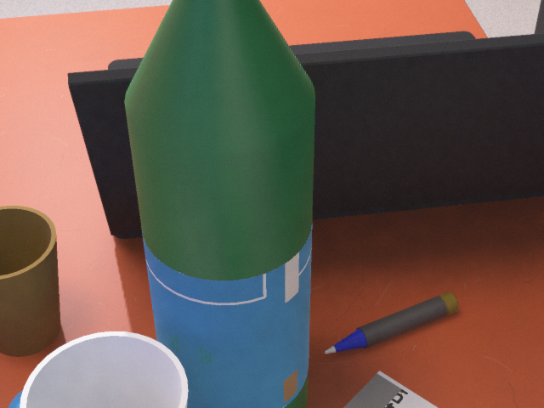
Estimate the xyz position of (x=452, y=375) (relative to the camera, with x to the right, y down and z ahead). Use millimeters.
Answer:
(116, 110, 597)

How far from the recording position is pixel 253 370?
19.43 inches

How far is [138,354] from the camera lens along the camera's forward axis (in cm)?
48.4

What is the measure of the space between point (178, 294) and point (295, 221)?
0.071 meters

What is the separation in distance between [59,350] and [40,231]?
14.7 centimetres

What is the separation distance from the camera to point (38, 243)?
609mm

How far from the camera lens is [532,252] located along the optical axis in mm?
682

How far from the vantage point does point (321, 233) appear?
2.295 ft

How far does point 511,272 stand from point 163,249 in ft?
1.031

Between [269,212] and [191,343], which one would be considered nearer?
[269,212]

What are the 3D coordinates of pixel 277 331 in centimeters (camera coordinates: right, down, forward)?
(0.3, 6.6, 48.3)

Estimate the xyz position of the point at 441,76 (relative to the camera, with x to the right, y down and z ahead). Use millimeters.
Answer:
(98, -74, 535)

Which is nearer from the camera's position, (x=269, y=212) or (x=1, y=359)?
(x=269, y=212)

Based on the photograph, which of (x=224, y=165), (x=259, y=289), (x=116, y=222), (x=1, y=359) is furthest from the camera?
(x=116, y=222)

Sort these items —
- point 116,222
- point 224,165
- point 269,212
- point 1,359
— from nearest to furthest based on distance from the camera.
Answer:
point 224,165, point 269,212, point 1,359, point 116,222

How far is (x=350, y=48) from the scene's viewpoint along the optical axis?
2.874 feet

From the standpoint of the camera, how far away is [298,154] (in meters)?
0.420

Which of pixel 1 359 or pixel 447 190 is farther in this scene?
pixel 447 190

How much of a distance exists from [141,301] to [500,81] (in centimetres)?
28.4

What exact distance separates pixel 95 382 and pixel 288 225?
143mm

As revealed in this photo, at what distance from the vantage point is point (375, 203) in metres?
0.700

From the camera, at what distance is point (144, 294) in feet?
2.143

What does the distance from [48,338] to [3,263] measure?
59 millimetres
